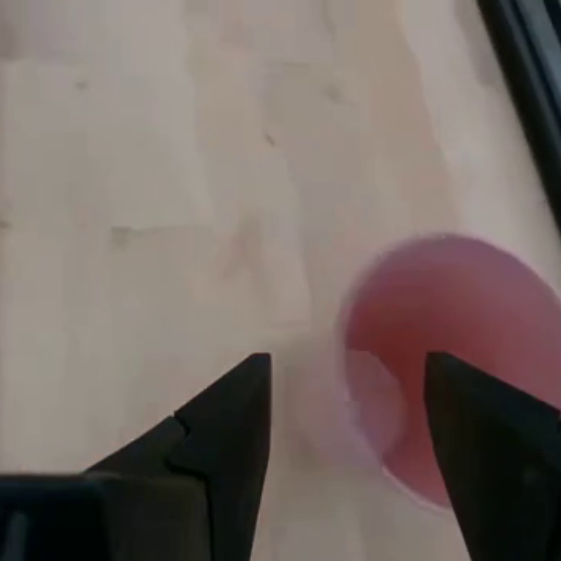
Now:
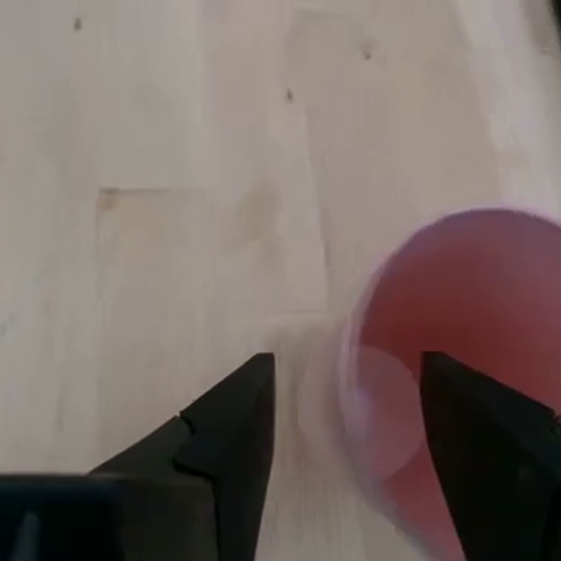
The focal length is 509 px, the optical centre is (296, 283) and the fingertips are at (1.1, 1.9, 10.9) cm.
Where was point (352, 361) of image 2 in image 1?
[339, 364]
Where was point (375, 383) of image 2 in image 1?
[361, 381]
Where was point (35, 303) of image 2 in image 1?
[62, 329]
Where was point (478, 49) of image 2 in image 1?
[431, 85]
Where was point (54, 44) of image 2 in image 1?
[62, 104]
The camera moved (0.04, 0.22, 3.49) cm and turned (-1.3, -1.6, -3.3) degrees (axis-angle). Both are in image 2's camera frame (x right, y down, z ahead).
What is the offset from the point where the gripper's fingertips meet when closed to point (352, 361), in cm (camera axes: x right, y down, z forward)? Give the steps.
In image 1: (339, 364)
Lens distortion: small
Without the rotation = (339, 364) rotated by (1.3, 1.6, 3.3) degrees = (349, 355)
Parallax in y = 355 - 361 = -6 px, too small to triangulate
Depth ~ 12.1 cm
Right of the camera = (x - centre x) * depth / focal length = (352 - 296) * 12.1 / 509 = 1.3 cm
Down from the camera = (y - centre y) * depth / focal length = (361 - 283) * 12.1 / 509 = 1.9 cm
From the fingertips = (right, down, depth) - fingertips = (1.3, 1.9, 12.1) - (1.1, 1.9, 10.9) = (0.2, 0.0, 1.2) cm
Would the fingertips close on that exact spot? maybe
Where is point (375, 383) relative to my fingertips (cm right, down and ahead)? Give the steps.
In image 1: (361, 381)
Lens distortion: small
Without the rotation = (361, 381) rotated by (1.3, 1.6, 3.3) degrees = (370, 373)
Parallax in y = 373 - 383 = -10 px
Pixels from centre = 373 - 283 = 90 px
Depth = (focal length * move down - pixels from centre * move ahead) / parallax = (509 * 0.22 - 90 * 3.49) / (-10) = (111.98 - 314.1) / (-10) = -202.12 / (-10) = 20.2 cm
Right of the camera = (x - centre x) * depth / focal length = (375 - 296) * 20.2 / 509 = 3.1 cm
Down from the camera = (y - centre y) * depth / focal length = (383 - 283) * 20.2 / 509 = 4.0 cm
From the fingertips = (right, down, depth) - fingertips = (3.1, 4.0, 20.2) - (1.1, 1.9, 10.9) = (2.0, 2.1, 9.3) cm
Would the fingertips close on that exact spot? no
